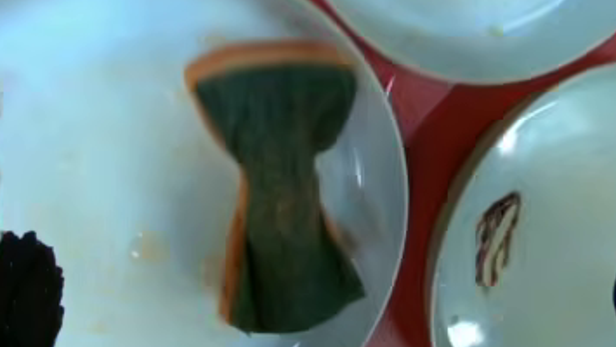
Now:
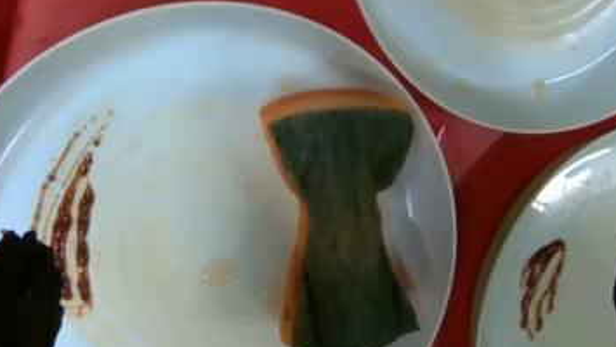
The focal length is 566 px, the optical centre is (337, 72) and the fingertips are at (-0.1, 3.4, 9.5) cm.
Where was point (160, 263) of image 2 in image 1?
[81, 242]
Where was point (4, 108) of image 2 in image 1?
out of view
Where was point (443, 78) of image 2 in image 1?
[392, 27]
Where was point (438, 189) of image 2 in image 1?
[386, 146]
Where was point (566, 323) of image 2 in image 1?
[522, 277]
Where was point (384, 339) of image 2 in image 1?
[329, 311]
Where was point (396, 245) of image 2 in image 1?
[338, 207]
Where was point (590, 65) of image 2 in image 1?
[547, 8]
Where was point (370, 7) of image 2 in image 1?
out of view
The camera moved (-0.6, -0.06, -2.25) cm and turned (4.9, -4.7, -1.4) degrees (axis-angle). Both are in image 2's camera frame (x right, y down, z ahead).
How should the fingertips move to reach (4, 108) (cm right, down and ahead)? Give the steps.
In image 1: out of view, so can't triangulate
Depth by eye ~ 18.1 cm
Right of the camera ~ -10.8 cm
Down from the camera ~ 1.2 cm
From the fingertips = (right, down, depth) - fingertips = (-10.8, 1.2, 18.1) - (-0.1, 3.4, 9.5) = (-10.7, -2.2, 8.6) cm
Would the fingertips close on that exact spot? no
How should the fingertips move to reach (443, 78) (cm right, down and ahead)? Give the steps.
In image 1: (392, 27)
Lens distortion: small
With the camera's turn undone = (392, 27) rotated by (-4.9, 4.7, 1.4) degrees = (440, 77)
Disparity in x = 440 - 443 = -3 px, too small to triangulate
Depth by eye ~ 22.6 cm
Right of the camera = (x - centre x) * depth / focal length = (443 - 337) * 22.6 / 566 = 4.2 cm
Down from the camera = (y - centre y) * depth / focal length = (78 - 72) * 22.6 / 566 = 0.2 cm
From the fingertips = (right, down, depth) - fingertips = (4.2, 0.2, 22.6) - (-0.1, 3.4, 9.5) = (4.3, -3.2, 13.1) cm
Would the fingertips close on that exact spot? no
